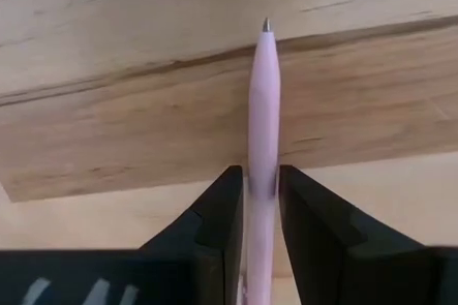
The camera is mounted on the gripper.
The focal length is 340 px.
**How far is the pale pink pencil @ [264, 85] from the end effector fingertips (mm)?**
Approximately 32 mm.

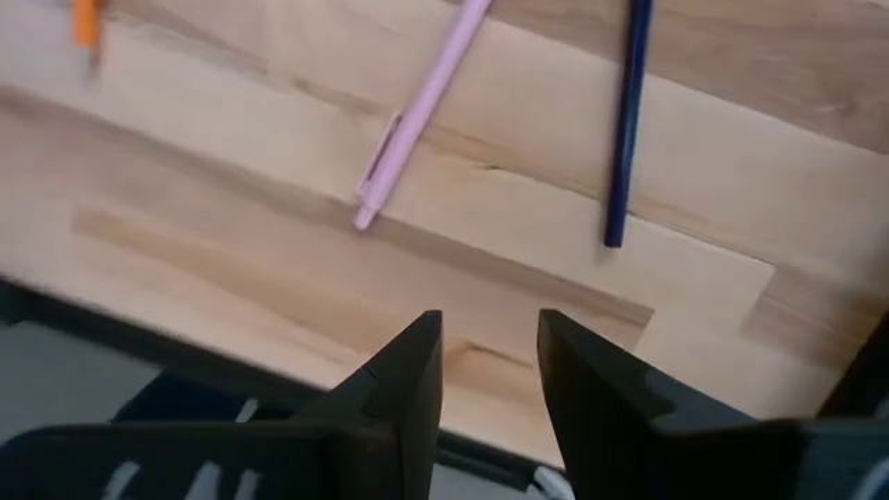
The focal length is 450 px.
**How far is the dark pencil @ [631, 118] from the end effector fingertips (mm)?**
Approximately 112 mm.

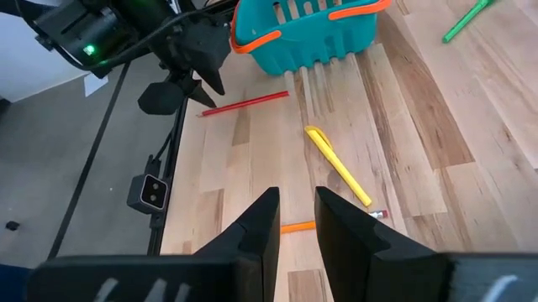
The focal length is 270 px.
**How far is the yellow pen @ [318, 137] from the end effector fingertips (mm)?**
Approximately 264 mm.

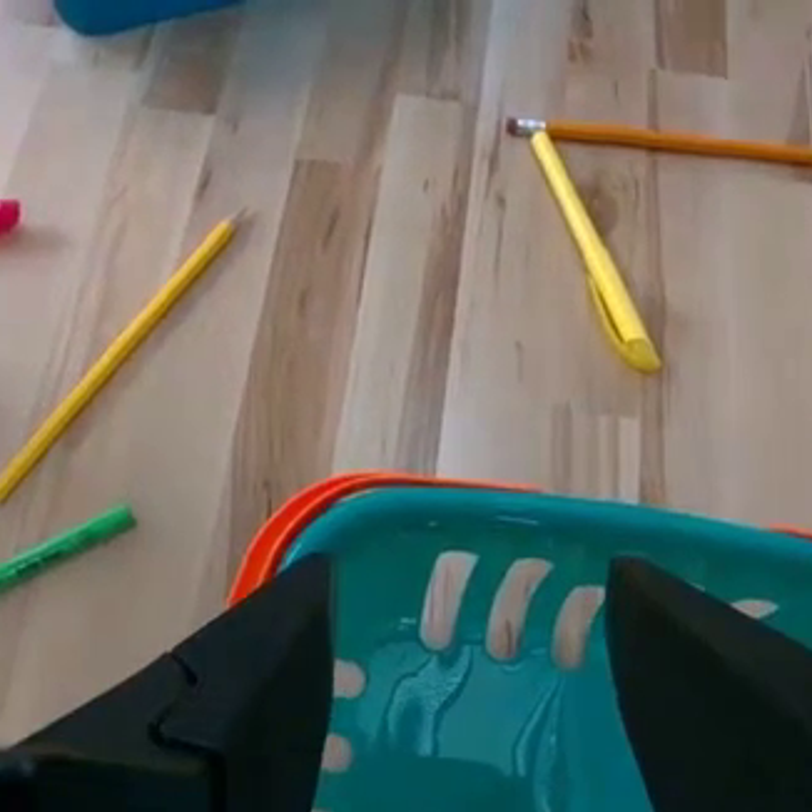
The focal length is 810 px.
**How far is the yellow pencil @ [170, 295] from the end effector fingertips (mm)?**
Approximately 300 mm.

